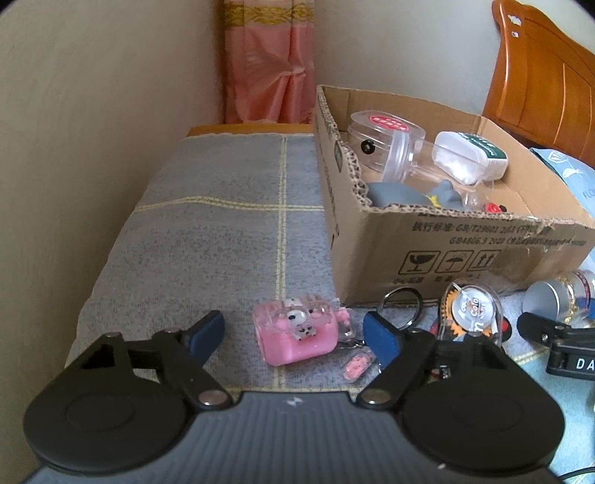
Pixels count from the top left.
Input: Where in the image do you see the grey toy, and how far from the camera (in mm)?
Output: column 409, row 194, 159 millimetres
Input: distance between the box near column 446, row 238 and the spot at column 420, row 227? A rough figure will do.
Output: 20 millimetres
